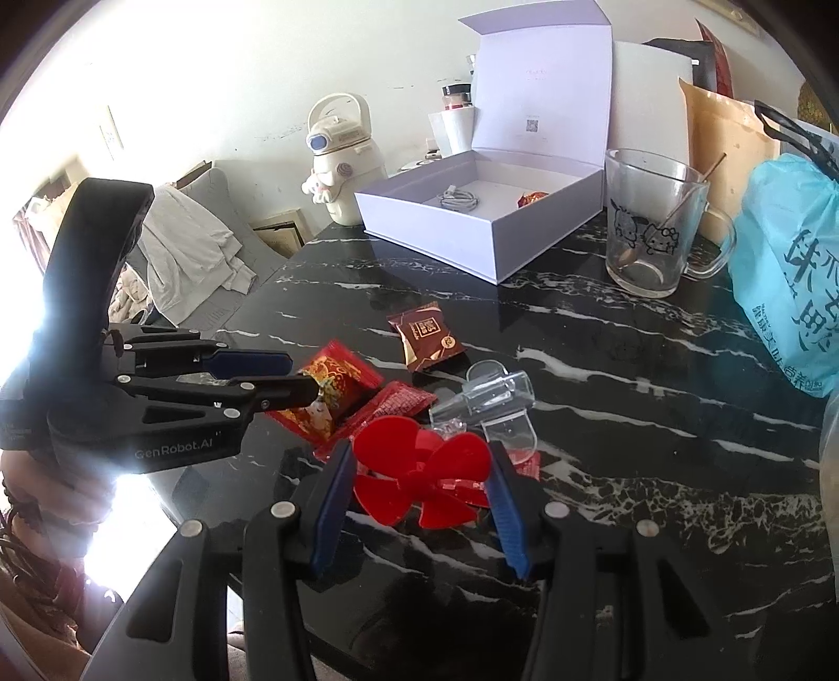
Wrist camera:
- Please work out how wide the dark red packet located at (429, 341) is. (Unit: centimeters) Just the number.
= 3.4
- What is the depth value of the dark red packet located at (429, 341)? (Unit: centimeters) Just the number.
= 22.2
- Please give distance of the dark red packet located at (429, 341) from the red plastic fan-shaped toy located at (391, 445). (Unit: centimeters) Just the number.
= 12.4
